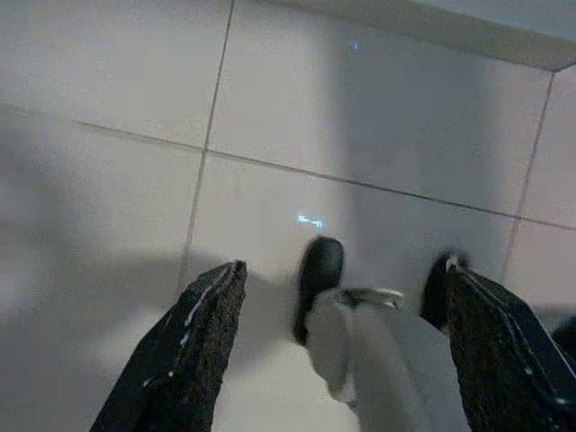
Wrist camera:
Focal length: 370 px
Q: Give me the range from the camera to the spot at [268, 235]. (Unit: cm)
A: Somewhere near 63 cm.
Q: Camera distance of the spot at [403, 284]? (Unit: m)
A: Around 0.66 m.
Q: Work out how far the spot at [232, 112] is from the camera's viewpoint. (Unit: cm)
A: Roughly 60 cm.
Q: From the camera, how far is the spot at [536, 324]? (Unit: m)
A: Looks like 0.08 m.
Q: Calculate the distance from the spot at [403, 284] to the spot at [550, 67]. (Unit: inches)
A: approx 18 in
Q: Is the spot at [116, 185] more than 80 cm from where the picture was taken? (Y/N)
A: N
